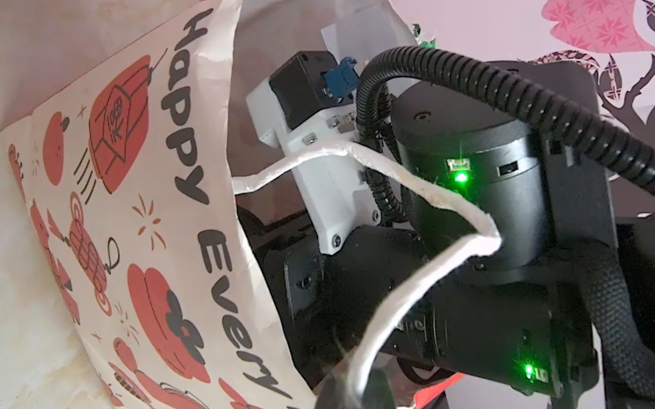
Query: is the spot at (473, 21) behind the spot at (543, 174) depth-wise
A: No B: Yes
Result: B
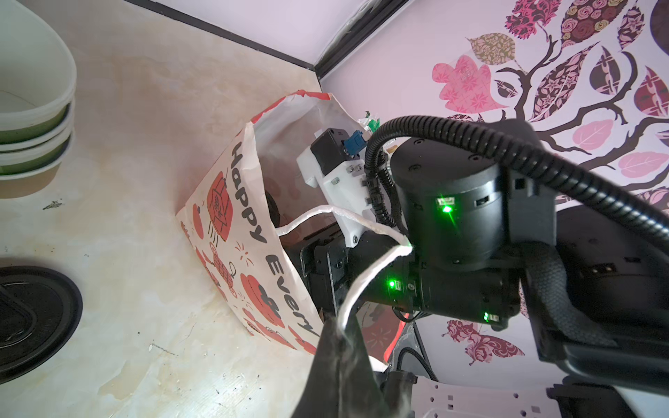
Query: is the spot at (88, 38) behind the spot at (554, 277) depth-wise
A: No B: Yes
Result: B
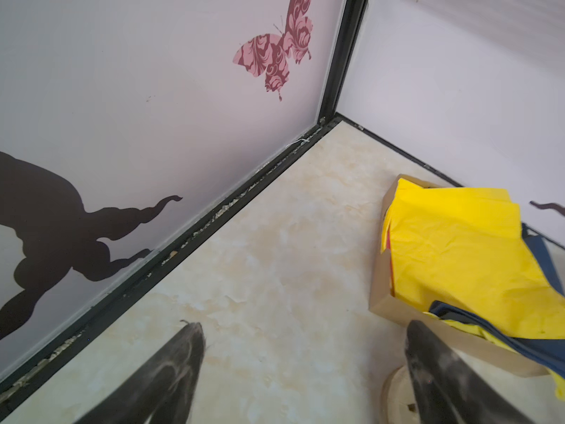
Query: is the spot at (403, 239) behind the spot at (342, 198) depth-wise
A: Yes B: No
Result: B
